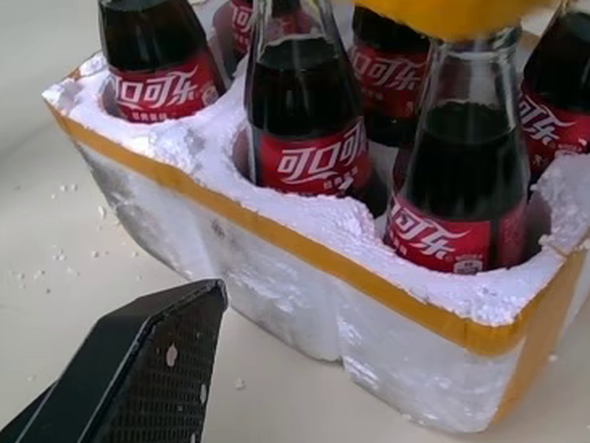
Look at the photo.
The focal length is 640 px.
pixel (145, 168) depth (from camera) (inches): 11.0
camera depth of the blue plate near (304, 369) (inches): not visible
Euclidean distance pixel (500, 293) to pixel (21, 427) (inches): 6.5
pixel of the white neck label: white neck label not found
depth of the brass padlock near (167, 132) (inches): no brass padlock visible
